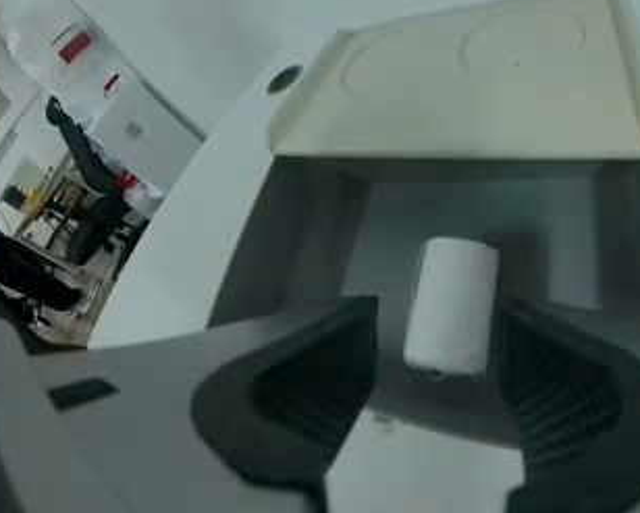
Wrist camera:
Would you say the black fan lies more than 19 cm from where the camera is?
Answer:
black fan not found
For this image, determine the depth of the grey box at pixel 291,231. Use cm. Just the number.
Answer:
25.3
Could you estimate how far the small white roll is from the camera, in cm? Just the number.
Answer:
14.1
